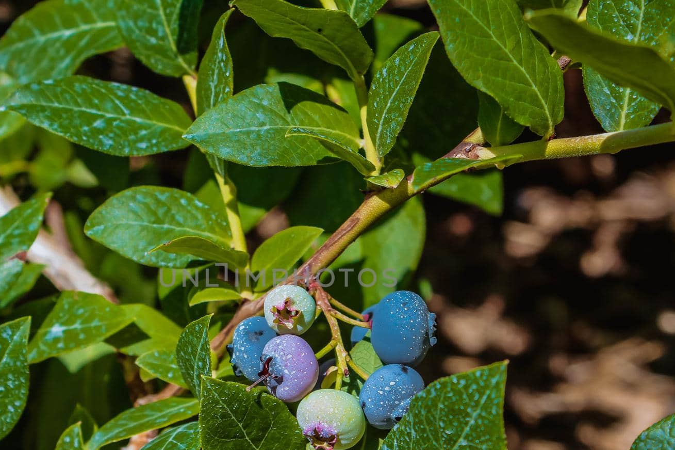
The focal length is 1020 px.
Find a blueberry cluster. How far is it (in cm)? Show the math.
Pixel: (305, 375)
Edges: (231, 356), (421, 377)
Apparent size = sqrt((421 - 231)^2 + (377 - 356)^2) = 191 px
True size: about 3.4 cm
Depth = focal length * true size / apparent size = 1020 * 3.4 / 191 = 18.2 cm
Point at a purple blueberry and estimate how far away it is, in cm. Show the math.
Pixel: (402, 328)
Edges: (402, 363), (404, 290)
Apparent size = sqrt((404 - 402)^2 + (363 - 290)^2) = 73 px
True size: about 1.3 cm
Depth = focal length * true size / apparent size = 1020 * 1.3 / 73 = 18.2 cm
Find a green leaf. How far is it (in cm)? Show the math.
Pixel: (103, 115)
Edges: (7, 99), (184, 130)
Apparent size = sqrt((184 - 7)^2 + (130 - 99)^2) = 180 px
True size: about 3.8 cm
Depth = focal length * true size / apparent size = 1020 * 3.8 / 180 = 21.5 cm
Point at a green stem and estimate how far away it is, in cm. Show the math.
Pixel: (221, 181)
Edges: (186, 74), (244, 251)
Apparent size = sqrt((244 - 186)^2 + (251 - 74)^2) = 186 px
True size: about 4.0 cm
Depth = focal length * true size / apparent size = 1020 * 4.0 / 186 = 21.9 cm
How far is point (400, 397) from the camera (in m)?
0.179
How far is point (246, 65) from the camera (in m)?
0.257
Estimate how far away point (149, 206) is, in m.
0.211
